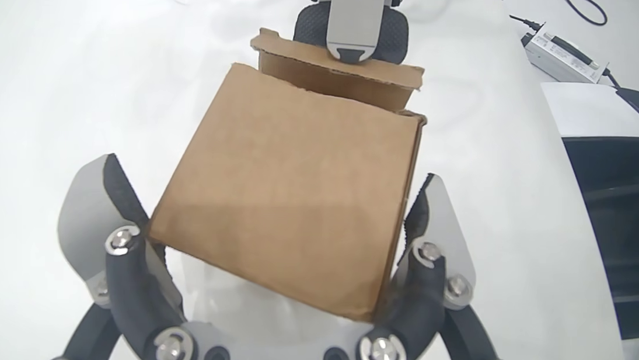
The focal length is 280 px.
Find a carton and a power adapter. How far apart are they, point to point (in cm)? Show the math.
Carton: pixel (285, 194), depth ≈ 9.9 cm
Power adapter: pixel (560, 54), depth ≈ 86.0 cm
Difference across the image ≈ 99.8 cm
Depth difference = 86.0 - 9.9 = 76.1 cm
Distance = sqrt(difference across the image^2 + depth difference^2) = sqrt(99.8^2 + 76.1^2) = 125.5 cm
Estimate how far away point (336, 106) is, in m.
0.115
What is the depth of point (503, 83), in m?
0.215
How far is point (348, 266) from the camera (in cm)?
9.3
